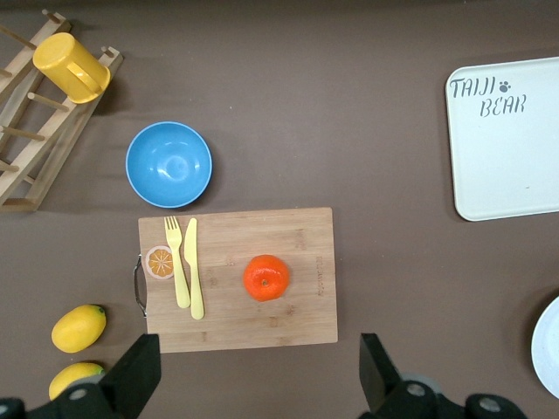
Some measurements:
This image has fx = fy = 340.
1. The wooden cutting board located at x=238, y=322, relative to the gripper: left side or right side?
Left.
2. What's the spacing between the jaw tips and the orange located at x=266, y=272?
357 mm.
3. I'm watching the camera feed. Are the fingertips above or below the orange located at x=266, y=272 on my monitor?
Below.
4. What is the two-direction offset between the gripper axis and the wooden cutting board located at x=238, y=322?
Left 67 mm, then down 162 mm.
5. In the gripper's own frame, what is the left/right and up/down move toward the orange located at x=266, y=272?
Left 14 mm, then down 60 mm.
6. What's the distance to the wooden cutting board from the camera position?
582 mm.
